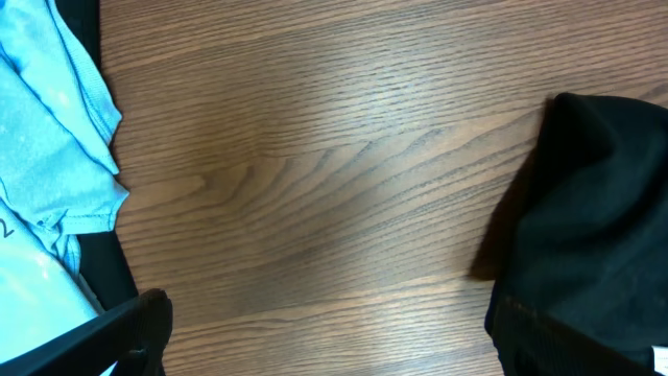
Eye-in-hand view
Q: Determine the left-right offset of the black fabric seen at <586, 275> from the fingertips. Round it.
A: 7 inches right
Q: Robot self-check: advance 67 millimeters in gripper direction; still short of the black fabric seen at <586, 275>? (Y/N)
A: Y
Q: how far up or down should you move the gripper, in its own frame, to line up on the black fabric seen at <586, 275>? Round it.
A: 4 inches down
